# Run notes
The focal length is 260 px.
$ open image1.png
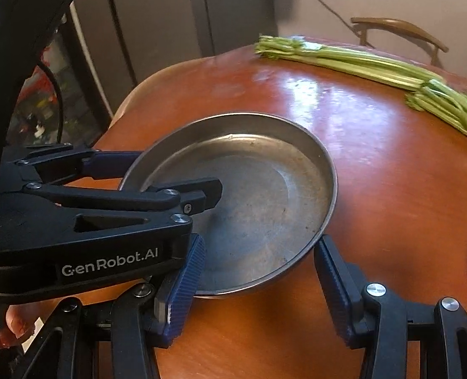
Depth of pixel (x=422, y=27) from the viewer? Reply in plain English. The camera is separated from pixel (x=422, y=27) by 79.9 cm.
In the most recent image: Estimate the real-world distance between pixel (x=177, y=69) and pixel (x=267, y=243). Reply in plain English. From pixel (x=177, y=69) to pixel (x=267, y=243) it is 62.8 cm.
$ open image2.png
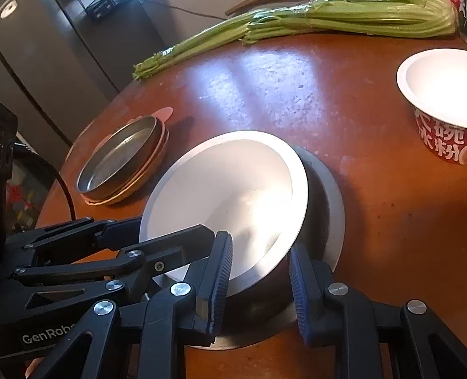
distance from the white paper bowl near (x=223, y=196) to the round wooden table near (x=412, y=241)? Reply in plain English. Straight-line distance, the white paper bowl near (x=223, y=196) to the round wooden table near (x=412, y=241): 13.6 cm.
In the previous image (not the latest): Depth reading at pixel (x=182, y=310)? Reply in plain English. Looking through the camera, pixel (x=182, y=310) is about 8.2 cm away.
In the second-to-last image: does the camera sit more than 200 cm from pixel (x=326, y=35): No
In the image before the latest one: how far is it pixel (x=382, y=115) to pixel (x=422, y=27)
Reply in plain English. The distance from pixel (x=382, y=115) to pixel (x=422, y=27) is 101.5 cm.
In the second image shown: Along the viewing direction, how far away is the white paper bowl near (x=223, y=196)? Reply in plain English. The camera depth at the white paper bowl near (x=223, y=196) is 19.1 cm.
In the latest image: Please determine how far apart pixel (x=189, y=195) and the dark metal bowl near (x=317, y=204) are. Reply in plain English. The dark metal bowl near (x=317, y=204) lies at a distance from pixel (x=189, y=195) of about 9.2 cm.
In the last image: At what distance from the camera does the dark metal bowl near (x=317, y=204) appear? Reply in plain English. The dark metal bowl near (x=317, y=204) appears at a camera distance of 13.4 cm.
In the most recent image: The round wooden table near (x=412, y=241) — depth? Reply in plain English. The distance from the camera to the round wooden table near (x=412, y=241) is 13.4 cm.
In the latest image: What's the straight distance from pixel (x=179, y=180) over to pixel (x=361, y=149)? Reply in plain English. Taking depth into account, pixel (x=179, y=180) and pixel (x=361, y=149) are 14.8 cm apart.
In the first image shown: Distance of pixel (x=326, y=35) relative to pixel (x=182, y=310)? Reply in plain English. The straight-line distance between pixel (x=182, y=310) and pixel (x=326, y=35) is 144.3 cm.
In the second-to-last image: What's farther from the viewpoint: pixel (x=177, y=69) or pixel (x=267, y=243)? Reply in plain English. Seen from the camera, of pixel (x=177, y=69) and pixel (x=267, y=243) the further one is pixel (x=177, y=69).
